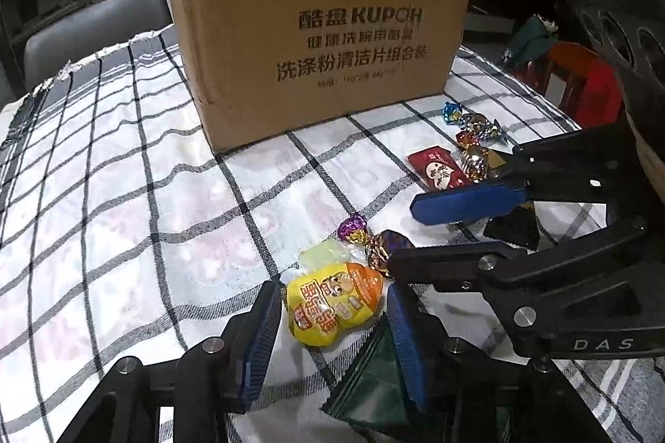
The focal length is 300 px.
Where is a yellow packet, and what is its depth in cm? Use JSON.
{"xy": [336, 298], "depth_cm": 12.9}
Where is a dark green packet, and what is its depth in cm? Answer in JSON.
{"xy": [368, 398], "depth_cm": 10.9}
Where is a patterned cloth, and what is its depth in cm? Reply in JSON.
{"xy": [117, 240], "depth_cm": 15.6}
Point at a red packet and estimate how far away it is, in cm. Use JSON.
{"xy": [437, 167], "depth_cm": 18.6}
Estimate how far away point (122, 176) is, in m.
0.191
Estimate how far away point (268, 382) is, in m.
0.117
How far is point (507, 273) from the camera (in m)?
0.085
